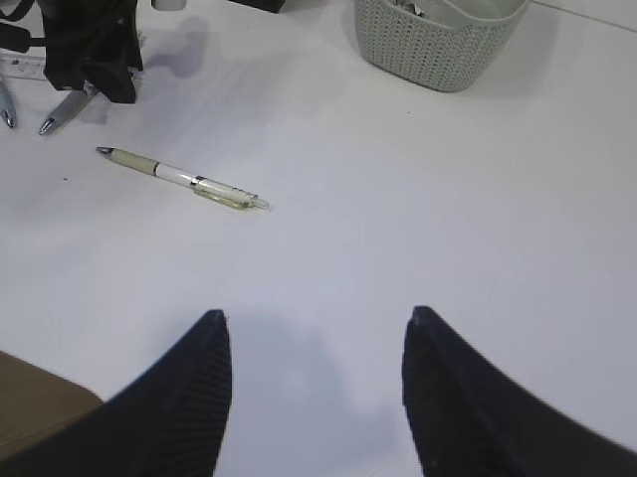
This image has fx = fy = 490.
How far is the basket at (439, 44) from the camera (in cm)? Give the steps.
Real size: about 13.4 cm
Opposite edges: (359, 46), (503, 46)
Size in the image = 503 - 359 = 144 px
Distance from the camera = focal length * real size / size in the image = 490 * 13.4 / 144 = 45.6 cm
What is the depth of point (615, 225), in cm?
41.1
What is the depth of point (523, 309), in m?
0.36
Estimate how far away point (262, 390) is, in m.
0.32
